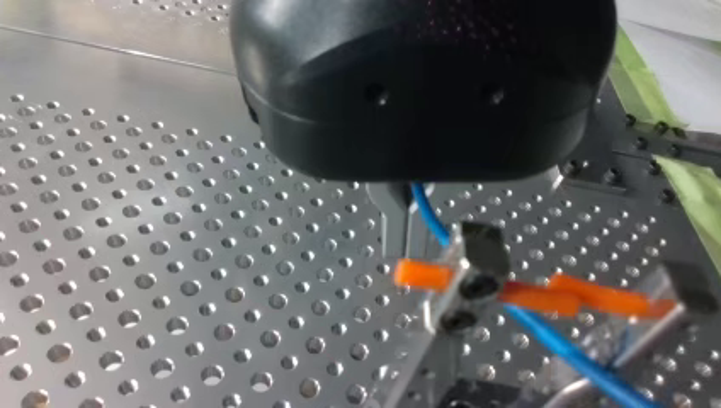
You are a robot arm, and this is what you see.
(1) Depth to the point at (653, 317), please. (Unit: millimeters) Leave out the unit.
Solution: 63
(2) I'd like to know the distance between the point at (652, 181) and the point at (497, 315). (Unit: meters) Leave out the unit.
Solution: 0.194
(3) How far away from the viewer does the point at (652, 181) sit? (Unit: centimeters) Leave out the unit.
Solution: 37.4
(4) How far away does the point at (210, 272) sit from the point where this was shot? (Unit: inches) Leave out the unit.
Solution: 9.7
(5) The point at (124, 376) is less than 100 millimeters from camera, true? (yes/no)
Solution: No
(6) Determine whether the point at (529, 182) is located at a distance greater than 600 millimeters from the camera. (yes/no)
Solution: No
